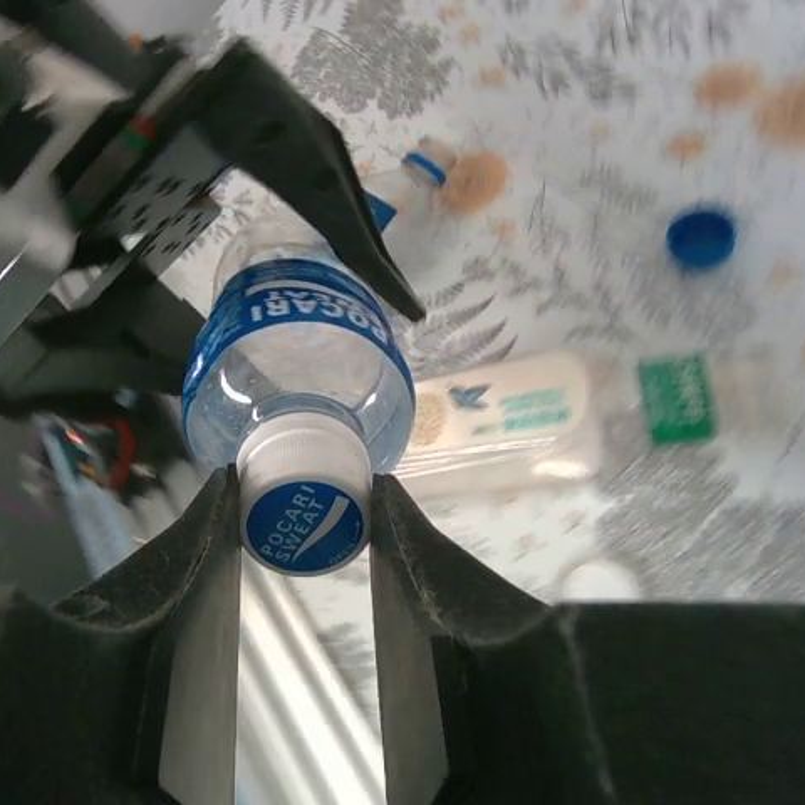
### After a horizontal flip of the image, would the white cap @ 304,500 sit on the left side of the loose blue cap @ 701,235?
no

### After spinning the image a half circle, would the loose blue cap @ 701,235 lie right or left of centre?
left

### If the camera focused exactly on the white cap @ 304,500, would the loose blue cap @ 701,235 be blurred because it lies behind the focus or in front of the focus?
behind the focus

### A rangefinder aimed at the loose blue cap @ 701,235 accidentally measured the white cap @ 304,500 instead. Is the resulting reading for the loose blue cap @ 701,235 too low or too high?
too low

